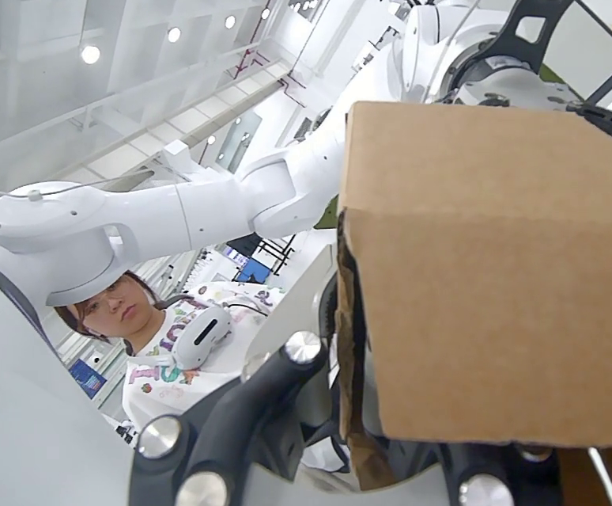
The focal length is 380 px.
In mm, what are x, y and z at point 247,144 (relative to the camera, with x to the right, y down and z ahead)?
(-929, -1768, 6168)

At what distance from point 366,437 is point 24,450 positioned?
0.355m

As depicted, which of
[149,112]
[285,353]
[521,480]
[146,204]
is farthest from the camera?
[149,112]

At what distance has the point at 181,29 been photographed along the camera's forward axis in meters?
5.272

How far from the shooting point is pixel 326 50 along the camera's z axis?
5.606 meters

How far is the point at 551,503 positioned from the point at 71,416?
0.419 meters

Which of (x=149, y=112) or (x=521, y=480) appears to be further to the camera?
(x=149, y=112)

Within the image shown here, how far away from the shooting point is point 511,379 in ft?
0.196

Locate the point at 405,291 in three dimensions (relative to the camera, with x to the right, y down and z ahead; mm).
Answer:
(18, 7, 67)

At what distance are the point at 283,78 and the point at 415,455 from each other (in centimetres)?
655.7

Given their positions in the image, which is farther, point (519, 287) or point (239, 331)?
point (239, 331)

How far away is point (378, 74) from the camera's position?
35.2 cm

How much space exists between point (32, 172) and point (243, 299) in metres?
4.862

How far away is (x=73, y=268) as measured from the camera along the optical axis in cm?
47.0

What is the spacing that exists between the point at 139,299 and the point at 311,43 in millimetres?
5897

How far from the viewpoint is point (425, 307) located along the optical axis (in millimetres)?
65

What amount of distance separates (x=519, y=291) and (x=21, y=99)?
216.11 inches

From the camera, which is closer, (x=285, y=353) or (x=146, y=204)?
(x=285, y=353)

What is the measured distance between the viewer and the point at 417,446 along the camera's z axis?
0.071m

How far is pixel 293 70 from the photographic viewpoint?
5932 mm

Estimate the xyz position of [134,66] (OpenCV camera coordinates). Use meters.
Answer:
(-2.218, -2.432, 5.050)

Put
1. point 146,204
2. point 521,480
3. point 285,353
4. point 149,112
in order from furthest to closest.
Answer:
point 149,112 → point 146,204 → point 285,353 → point 521,480

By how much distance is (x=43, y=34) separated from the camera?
4.096 meters
